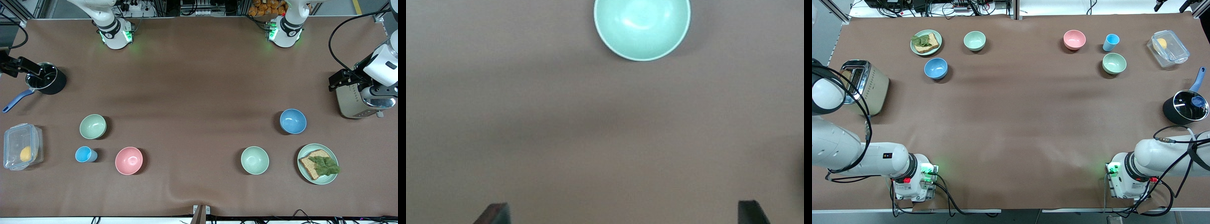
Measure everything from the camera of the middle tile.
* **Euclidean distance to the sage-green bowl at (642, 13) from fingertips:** 43.6 cm
